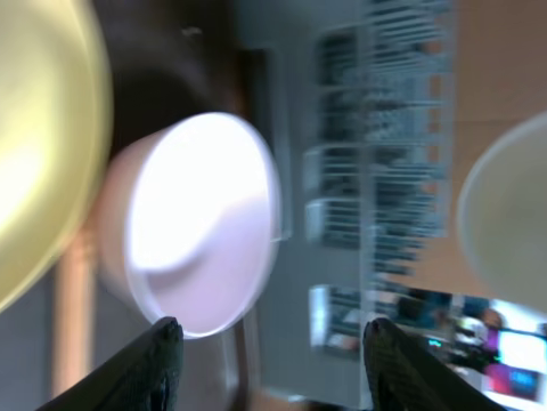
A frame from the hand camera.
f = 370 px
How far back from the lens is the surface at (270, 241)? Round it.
0.25 meters

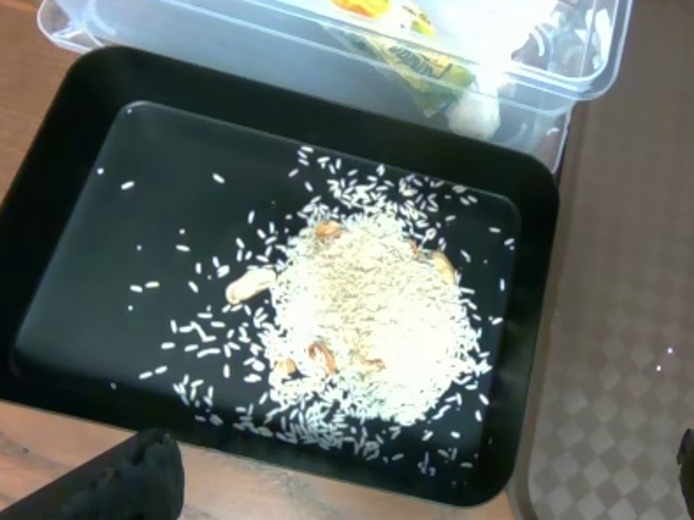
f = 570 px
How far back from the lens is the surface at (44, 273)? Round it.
0.33 meters

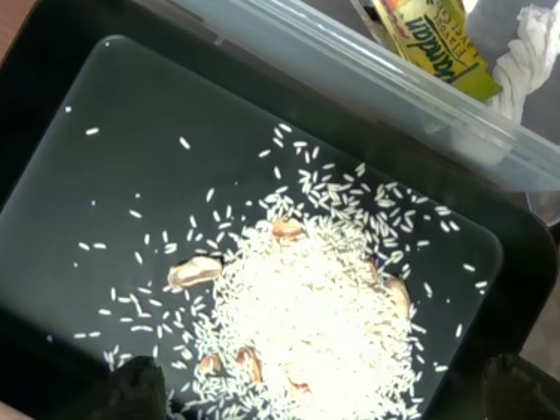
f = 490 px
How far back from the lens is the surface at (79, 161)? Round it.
0.27 meters

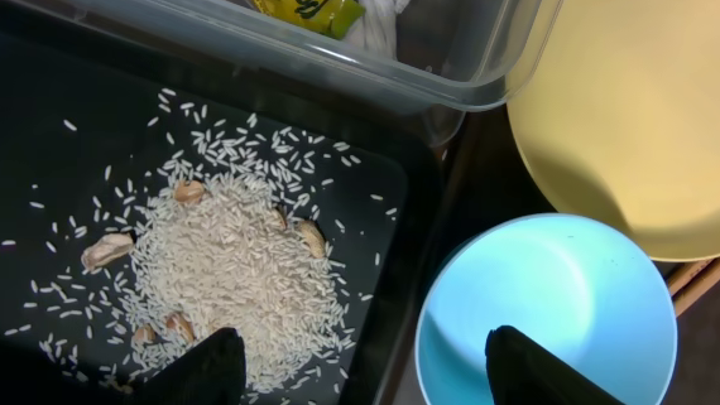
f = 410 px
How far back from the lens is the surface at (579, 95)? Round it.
0.22 meters

